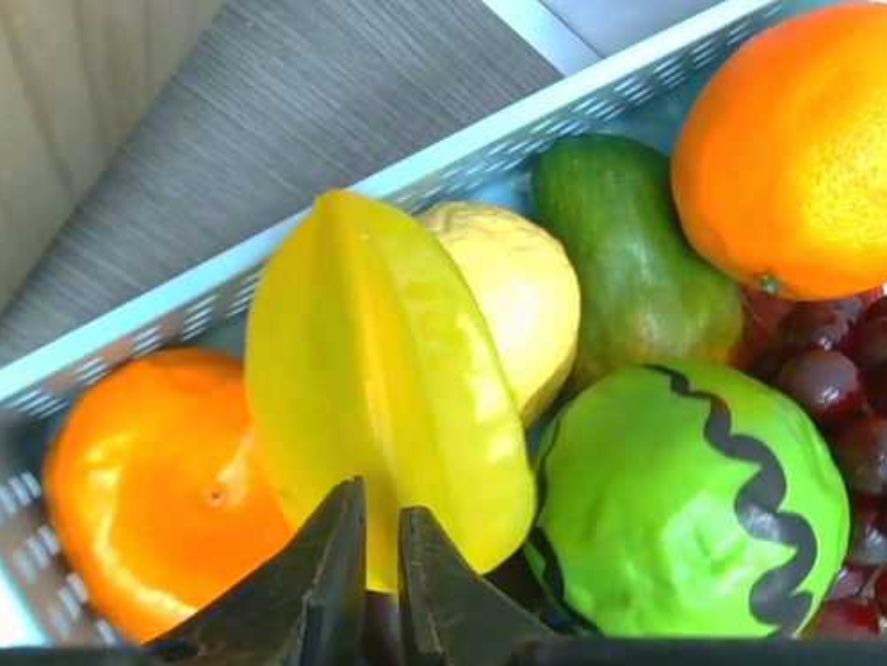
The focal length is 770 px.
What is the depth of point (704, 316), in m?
0.236
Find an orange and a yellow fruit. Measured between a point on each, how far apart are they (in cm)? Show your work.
Orange: at (836, 155), depth ~ 18.2 cm
Yellow fruit: at (506, 250), depth ~ 20.8 cm
Difference across the image ~ 7.6 cm
Depth difference = 20.8 - 18.2 = 2.6 cm
Distance = sqrt(difference across the image**2 + depth difference**2) = sqrt(7.6**2 + 2.6**2) = 8.0 cm
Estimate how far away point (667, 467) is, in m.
0.178
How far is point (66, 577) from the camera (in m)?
0.194
